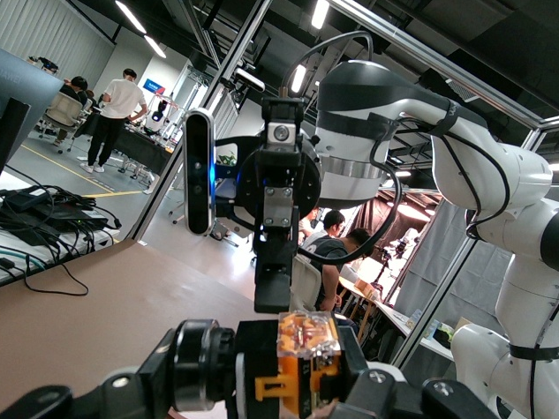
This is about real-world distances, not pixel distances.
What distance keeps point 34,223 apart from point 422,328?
141.2 cm

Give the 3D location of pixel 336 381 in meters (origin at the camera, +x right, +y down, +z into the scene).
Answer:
(0.021, 0.063, 0.124)

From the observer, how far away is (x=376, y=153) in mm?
424

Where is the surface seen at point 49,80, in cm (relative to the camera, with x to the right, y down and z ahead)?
(-65.1, -36.6, 97.1)

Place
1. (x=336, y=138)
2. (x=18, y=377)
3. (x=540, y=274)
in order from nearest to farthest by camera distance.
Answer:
1. (x=336, y=138)
2. (x=18, y=377)
3. (x=540, y=274)

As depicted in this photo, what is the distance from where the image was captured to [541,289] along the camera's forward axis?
59.7 centimetres

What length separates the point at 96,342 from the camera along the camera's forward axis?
0.668 meters

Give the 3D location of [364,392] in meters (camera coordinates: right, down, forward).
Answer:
(0.026, 0.055, 0.102)

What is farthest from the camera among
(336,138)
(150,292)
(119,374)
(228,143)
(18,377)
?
(150,292)

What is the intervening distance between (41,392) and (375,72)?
16.60 inches

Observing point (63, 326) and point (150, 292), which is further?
point (150, 292)

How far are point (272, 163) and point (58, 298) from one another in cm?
71.7

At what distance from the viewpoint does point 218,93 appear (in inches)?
48.12

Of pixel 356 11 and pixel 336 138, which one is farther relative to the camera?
pixel 356 11

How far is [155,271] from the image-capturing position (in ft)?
3.714

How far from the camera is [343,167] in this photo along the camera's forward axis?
1.398 feet

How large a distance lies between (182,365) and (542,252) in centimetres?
62.4

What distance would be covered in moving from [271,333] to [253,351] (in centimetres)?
1.2

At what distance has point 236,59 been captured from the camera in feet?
4.035

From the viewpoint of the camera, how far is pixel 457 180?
51.5cm

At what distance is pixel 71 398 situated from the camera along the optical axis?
0.107 m

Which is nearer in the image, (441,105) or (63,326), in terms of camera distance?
(441,105)

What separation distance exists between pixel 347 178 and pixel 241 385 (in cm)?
34.0
